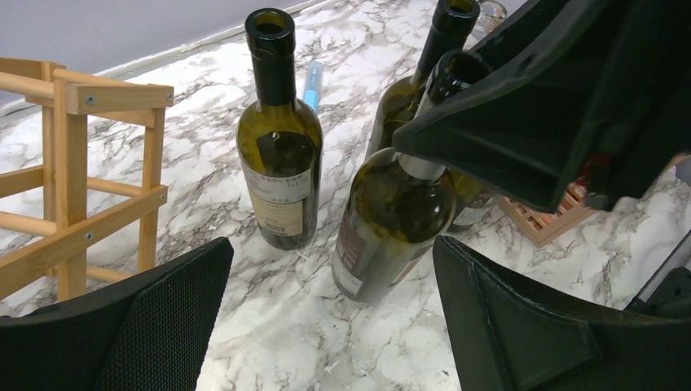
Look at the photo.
### If the camera had to face away from the wooden wine rack seen at column 75, row 95, which way would it rotate, left or right?
right

### If the wooden wine rack seen at column 75, row 95 were knocked straight sideways toward the closer of the photo's left and right edges, which edge would it head for, right or left?
left

